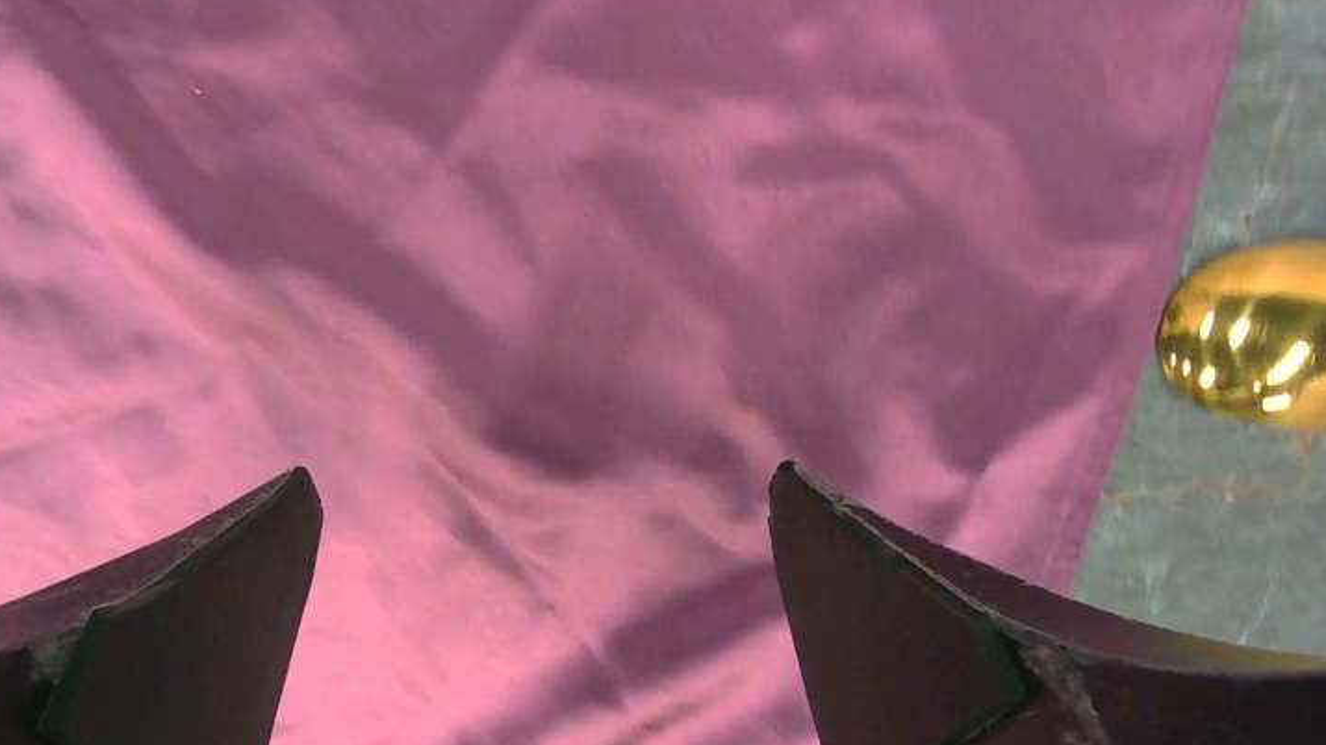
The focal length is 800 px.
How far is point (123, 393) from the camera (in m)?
0.191
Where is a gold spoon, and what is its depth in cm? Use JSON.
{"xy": [1250, 319], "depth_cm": 17.3}
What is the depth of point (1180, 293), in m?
0.175
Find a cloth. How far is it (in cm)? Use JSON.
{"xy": [529, 236], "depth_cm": 18.0}
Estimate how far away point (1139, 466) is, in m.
0.183
